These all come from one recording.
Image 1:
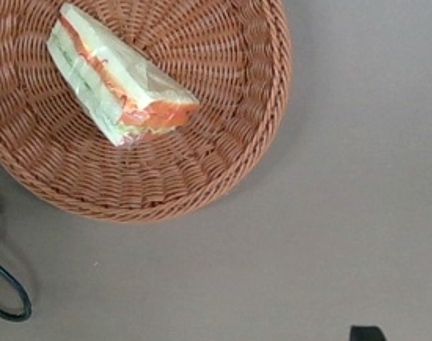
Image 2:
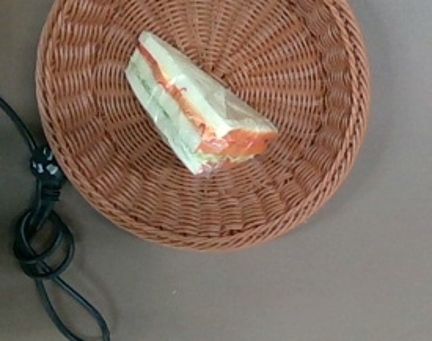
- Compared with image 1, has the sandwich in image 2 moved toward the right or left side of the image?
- right
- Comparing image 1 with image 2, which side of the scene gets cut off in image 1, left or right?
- left
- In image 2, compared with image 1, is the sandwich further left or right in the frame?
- right
